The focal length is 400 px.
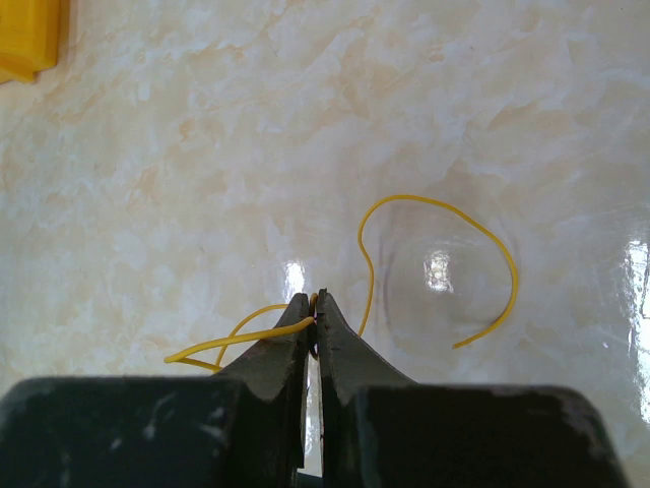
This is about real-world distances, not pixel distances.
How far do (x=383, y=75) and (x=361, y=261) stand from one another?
9.8cm

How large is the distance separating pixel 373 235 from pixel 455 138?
61 mm

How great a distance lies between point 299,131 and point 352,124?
3.3 cm

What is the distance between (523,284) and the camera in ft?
0.566

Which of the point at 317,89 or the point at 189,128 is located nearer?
the point at 317,89

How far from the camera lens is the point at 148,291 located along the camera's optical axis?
27.5 cm

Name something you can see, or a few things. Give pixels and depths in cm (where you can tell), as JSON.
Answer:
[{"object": "table", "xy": [153, 153], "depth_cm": 28.1}, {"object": "yellow cable", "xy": [406, 197]}]

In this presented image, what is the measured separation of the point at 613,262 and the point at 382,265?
9.7cm

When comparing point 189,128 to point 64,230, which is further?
point 64,230

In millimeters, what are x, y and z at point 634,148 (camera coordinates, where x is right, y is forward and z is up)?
(124, 158, 39)

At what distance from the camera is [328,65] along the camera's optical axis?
0.728 feet

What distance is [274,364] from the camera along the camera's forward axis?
0.271 ft

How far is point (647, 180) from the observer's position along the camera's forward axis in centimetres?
15.5

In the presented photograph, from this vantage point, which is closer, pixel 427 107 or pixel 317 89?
pixel 427 107

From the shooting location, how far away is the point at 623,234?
15.7 cm

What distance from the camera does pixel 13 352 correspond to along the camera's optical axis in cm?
34.6

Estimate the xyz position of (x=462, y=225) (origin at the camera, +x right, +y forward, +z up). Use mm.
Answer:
(64, 185, 10)

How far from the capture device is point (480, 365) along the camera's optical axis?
17.8 cm
